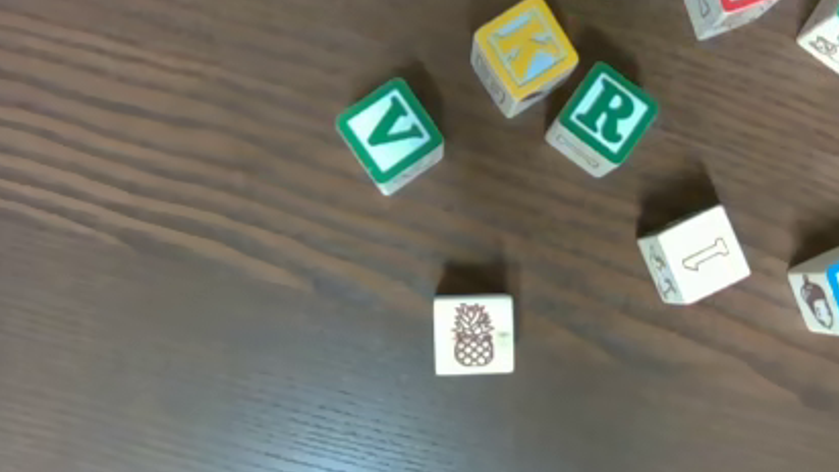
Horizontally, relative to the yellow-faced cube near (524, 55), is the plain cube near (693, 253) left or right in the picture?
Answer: right
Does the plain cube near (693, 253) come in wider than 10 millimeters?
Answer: yes
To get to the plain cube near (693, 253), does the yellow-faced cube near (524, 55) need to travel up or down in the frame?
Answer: down
